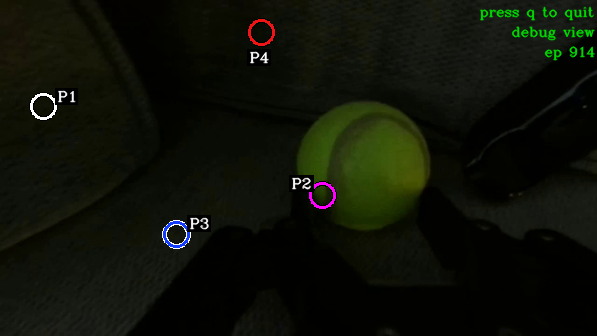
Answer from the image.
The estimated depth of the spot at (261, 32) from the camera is eighteen centimetres.
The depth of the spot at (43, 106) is thirteen centimetres.
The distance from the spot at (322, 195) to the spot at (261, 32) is ten centimetres.
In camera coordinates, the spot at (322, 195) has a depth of sixteen centimetres.
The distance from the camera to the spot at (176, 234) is sixteen centimetres.
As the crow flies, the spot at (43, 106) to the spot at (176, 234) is eight centimetres.
